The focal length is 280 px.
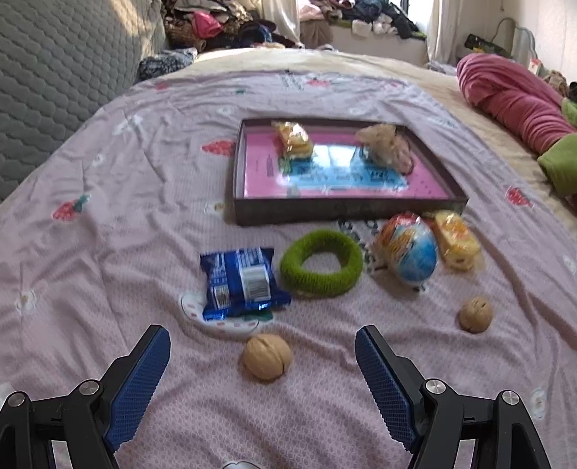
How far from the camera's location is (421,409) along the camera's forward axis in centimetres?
6.4

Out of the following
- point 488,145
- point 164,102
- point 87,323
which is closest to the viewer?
point 87,323

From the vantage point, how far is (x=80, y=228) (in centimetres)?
27.3

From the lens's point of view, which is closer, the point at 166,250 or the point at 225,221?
the point at 166,250

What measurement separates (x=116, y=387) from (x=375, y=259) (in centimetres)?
25.5

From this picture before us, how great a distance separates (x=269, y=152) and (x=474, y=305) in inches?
13.62

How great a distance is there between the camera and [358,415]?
6.22 inches

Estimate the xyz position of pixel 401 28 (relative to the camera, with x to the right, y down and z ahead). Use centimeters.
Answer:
(117.6, -208.0, 213.7)

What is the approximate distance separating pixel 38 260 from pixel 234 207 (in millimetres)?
248

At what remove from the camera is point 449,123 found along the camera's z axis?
588 mm

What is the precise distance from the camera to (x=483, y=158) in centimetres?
48.2

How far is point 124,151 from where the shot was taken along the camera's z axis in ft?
1.392

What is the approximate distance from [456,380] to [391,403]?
0.149 m

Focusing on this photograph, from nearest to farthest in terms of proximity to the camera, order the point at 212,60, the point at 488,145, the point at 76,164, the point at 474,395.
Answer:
the point at 474,395
the point at 76,164
the point at 488,145
the point at 212,60

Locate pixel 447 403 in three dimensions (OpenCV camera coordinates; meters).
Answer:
(0.048, 0.048, 0.062)

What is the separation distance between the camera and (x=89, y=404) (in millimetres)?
55

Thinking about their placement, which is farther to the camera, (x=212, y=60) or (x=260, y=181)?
(x=212, y=60)

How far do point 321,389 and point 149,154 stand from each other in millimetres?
428

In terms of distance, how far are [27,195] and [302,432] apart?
1.690ft

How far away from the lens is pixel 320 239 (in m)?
0.277

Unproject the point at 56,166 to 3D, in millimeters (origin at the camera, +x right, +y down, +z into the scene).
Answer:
(-403, -129, 367)

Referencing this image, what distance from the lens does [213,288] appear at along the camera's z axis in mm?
216

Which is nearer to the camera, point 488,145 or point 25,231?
point 25,231
